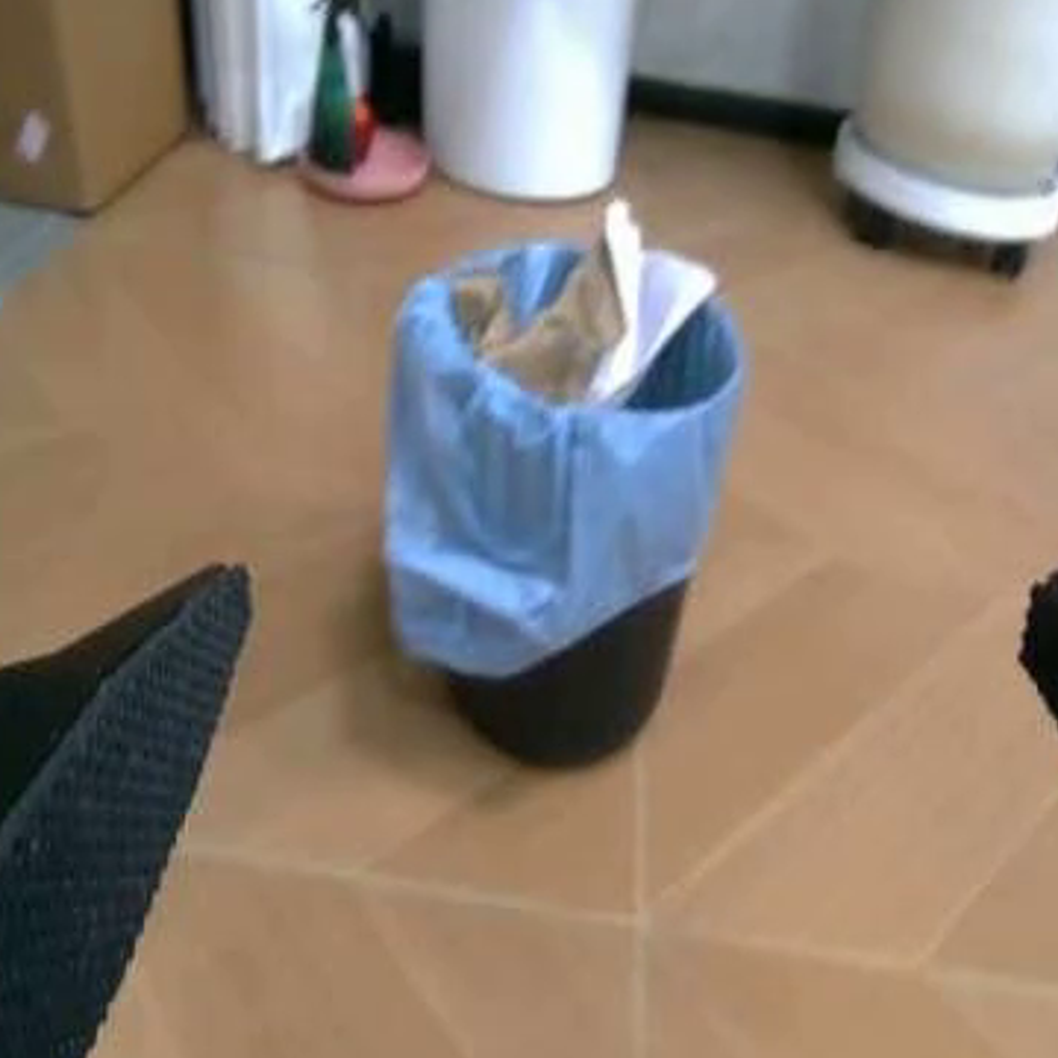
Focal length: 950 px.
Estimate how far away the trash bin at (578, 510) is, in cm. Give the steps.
Actual span ~ 21.9 cm
Edges: (391, 467), (703, 540)
Apparent span = sqrt((703 - 391)**2 + (540 - 467)**2) = 320 px
Depth = focal length * actual span / apparent span = 950 * 21.9 / 320 = 65.0 cm
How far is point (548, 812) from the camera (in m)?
0.732
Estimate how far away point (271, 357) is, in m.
1.138
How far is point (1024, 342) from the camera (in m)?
1.433
